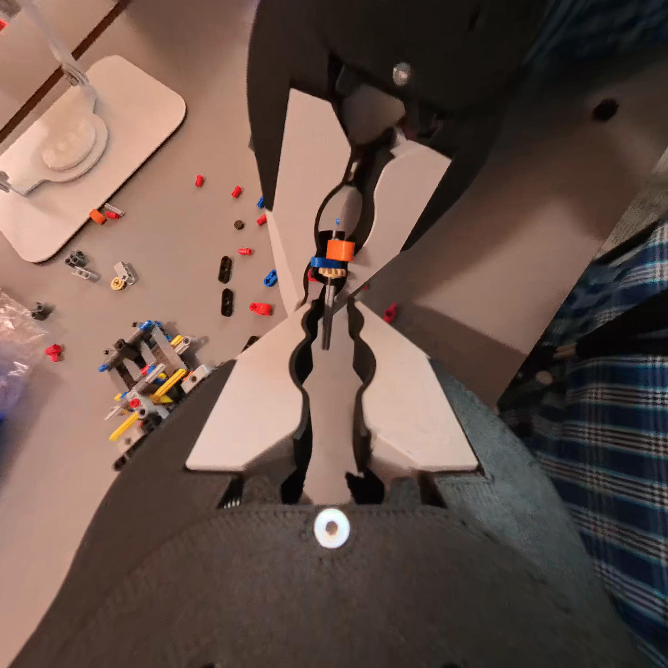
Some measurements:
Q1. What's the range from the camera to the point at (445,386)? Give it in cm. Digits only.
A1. 8.4

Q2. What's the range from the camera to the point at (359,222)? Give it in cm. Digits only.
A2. 13.4

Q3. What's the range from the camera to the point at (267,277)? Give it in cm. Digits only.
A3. 22.3

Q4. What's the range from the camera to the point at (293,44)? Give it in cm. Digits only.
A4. 8.6

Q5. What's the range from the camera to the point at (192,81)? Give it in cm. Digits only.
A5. 29.6

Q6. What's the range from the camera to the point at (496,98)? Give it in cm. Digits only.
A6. 9.8

